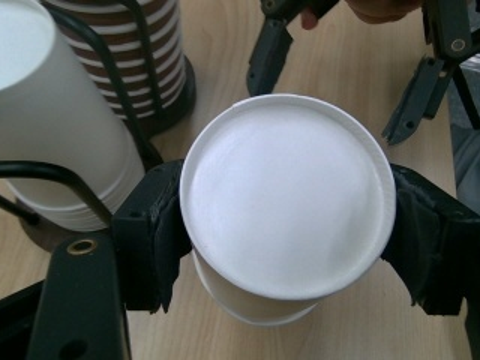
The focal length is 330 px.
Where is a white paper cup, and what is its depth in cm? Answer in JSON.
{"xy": [288, 192], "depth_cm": 8.3}
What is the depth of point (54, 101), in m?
0.134
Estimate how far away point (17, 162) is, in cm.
12.0
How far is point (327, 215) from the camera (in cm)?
8.1
